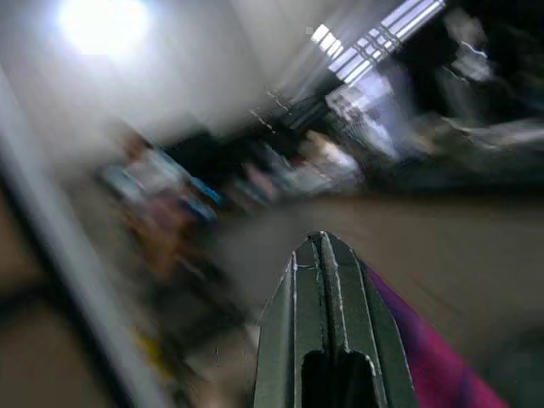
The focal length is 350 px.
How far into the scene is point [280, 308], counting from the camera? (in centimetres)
Somewhere near 7.8 centimetres.
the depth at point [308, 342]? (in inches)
It's about 2.7 inches away.
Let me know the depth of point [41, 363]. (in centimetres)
77.2 centimetres.
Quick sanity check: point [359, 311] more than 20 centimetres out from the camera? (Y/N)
N
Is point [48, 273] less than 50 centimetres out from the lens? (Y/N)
N
